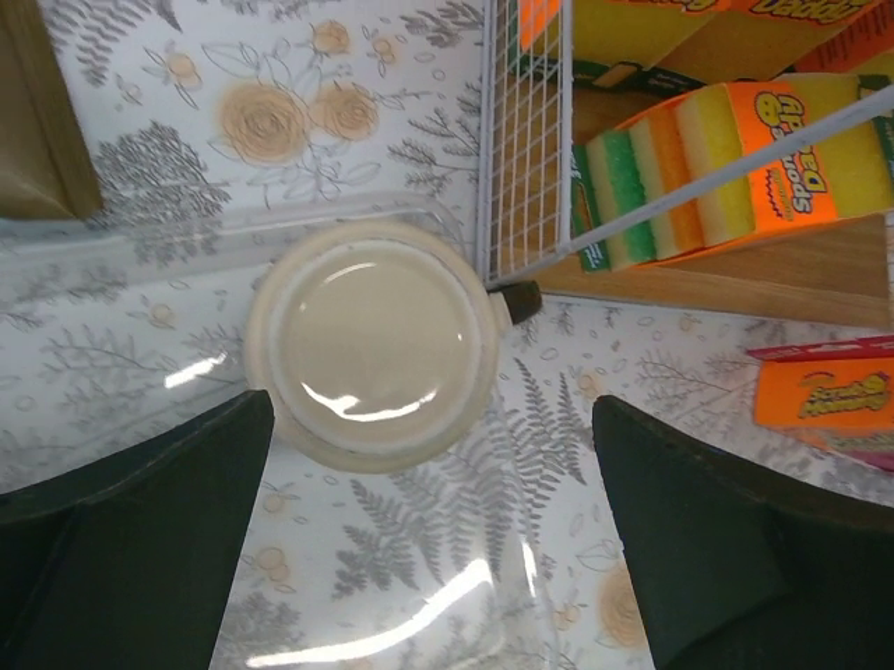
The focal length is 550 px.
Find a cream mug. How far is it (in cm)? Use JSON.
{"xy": [370, 346], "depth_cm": 17.3}
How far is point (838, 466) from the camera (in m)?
0.355
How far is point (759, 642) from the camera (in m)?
0.075
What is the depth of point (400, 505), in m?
0.262
